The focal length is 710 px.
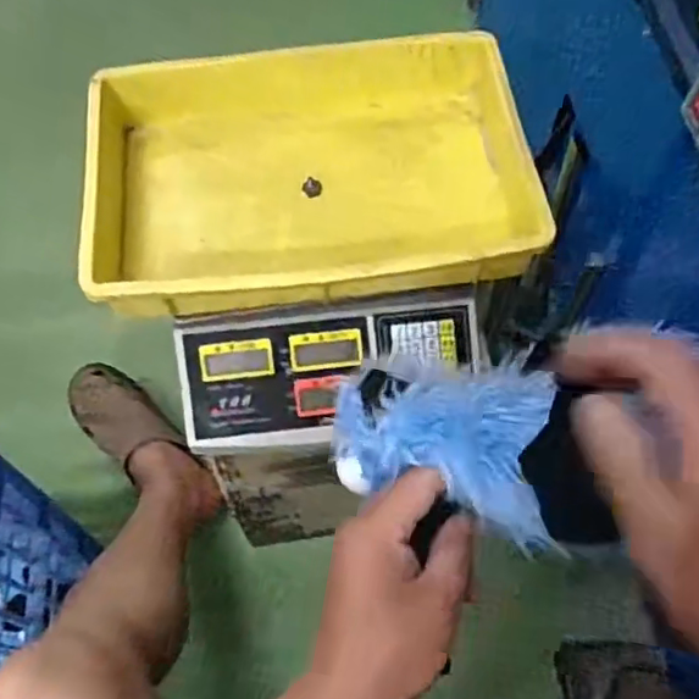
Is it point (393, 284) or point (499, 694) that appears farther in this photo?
point (499, 694)

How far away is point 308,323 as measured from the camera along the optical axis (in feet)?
2.01

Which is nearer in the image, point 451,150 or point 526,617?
point 451,150

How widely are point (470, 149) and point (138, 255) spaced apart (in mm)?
318

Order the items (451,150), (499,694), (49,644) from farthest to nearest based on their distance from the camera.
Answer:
(499,694) > (451,150) > (49,644)

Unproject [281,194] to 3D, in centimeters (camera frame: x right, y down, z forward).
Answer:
(-6.2, -14.0, 64.7)

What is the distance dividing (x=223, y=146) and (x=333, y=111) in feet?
0.36

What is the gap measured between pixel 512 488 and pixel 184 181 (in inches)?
17.14

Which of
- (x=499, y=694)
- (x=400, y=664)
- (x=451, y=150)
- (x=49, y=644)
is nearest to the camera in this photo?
(x=400, y=664)

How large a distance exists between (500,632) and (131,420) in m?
0.60

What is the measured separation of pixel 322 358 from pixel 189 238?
0.16 m

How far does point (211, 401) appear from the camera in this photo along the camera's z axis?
61.0 cm

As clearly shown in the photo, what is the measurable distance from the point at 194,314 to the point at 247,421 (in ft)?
0.37

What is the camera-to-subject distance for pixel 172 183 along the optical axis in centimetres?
64.7

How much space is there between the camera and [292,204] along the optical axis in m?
0.64

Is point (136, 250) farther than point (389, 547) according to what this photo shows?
Yes

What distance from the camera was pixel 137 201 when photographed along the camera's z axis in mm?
642

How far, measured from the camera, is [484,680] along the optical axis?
87.3 cm

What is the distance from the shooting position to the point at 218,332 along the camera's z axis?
1.981 feet

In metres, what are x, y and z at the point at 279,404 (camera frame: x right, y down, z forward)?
(-0.061, 0.048, 0.617)

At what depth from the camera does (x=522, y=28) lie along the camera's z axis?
0.88 meters

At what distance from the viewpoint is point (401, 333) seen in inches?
24.37

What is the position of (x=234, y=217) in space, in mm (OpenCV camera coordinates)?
(-102, -117, 635)
